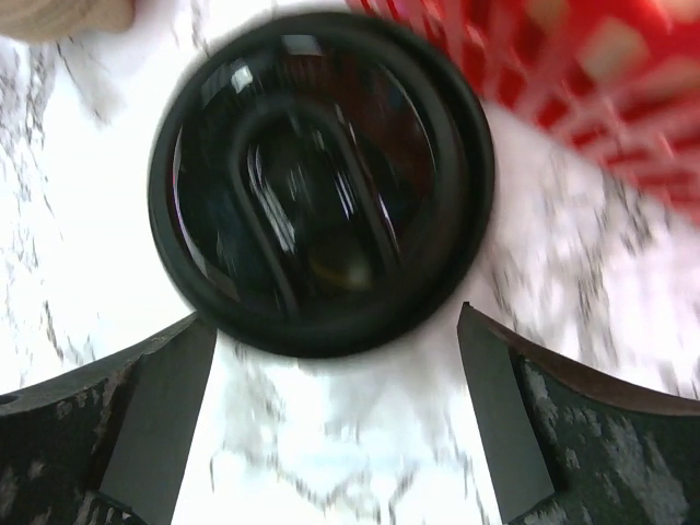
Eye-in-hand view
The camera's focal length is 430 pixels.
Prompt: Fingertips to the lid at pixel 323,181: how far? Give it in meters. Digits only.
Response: 0.064

